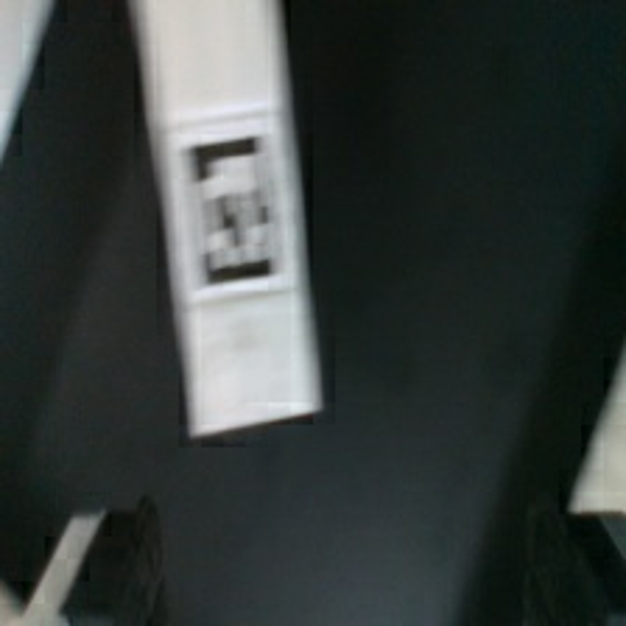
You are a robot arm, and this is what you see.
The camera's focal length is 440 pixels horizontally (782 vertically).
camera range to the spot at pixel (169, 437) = 14.1 cm
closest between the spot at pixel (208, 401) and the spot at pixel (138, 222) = The spot at pixel (208, 401)
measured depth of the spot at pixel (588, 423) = 15.3 cm
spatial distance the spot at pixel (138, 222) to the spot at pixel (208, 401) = 4.6 cm
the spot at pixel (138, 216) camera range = 13.6 cm
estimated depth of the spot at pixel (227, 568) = 14.5 cm
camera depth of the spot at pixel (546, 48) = 14.5 cm
